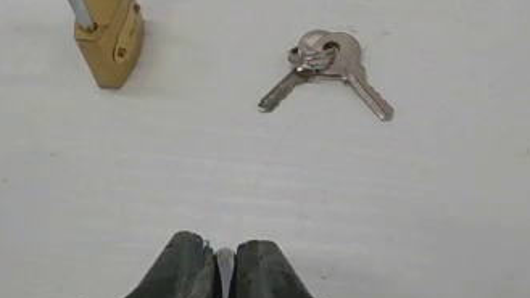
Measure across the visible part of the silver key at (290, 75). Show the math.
Physical size ≈ 2.8 cm
Edge pixels: (260, 106), (321, 44)
Apparent size = √((321 − 260)² + (106 − 44)²) = 87 px
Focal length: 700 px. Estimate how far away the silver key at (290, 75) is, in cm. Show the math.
Depth = focal length × physical size / apparent size = 700 × 2.8 / 87 = 22.5 cm
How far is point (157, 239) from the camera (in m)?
0.196
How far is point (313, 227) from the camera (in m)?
0.192
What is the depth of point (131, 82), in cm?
22.3
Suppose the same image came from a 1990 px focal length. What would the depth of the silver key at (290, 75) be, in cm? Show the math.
Depth = focal length × physical size / apparent size = 1990 × 2.8 / 87 = 64.0 cm
